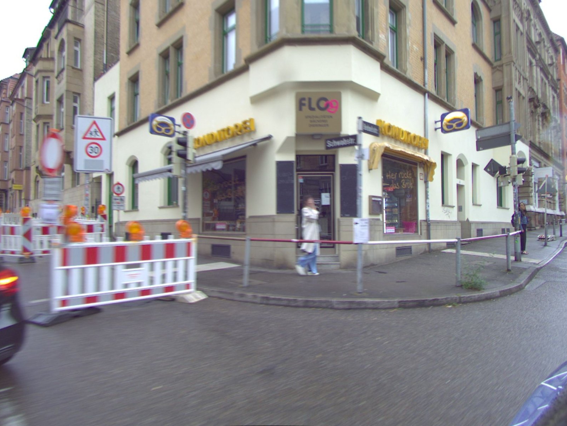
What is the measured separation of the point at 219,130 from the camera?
1042cm

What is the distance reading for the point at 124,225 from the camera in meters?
15.6

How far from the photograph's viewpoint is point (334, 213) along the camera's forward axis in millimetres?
9191

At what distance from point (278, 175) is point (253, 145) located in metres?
1.28

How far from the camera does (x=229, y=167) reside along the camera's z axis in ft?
40.3

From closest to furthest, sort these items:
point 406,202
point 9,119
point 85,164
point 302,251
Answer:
point 302,251 → point 406,202 → point 85,164 → point 9,119

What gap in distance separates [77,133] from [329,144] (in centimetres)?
1024

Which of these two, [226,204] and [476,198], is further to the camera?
[476,198]

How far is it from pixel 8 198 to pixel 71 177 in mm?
27839

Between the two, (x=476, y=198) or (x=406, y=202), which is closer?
(x=406, y=202)

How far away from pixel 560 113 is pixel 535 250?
28666mm

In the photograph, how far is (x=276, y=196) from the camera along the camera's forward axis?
8.91 meters

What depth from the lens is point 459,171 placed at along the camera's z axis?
49.7 ft

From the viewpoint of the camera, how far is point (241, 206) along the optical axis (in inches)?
393

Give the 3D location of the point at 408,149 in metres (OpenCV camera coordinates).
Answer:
(3.53, -1.72, 10.13)

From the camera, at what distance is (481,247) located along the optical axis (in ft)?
43.2

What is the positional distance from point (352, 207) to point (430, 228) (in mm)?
4175

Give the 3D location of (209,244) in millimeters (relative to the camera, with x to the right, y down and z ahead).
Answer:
(-2281, 952, 10851)

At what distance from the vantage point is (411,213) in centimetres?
1153

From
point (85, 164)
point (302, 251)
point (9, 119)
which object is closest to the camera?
point (302, 251)

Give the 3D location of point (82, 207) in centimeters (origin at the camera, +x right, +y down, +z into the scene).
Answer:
(-1115, -29, 1909)

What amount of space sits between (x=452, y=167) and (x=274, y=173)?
811cm

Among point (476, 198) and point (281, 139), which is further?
point (476, 198)
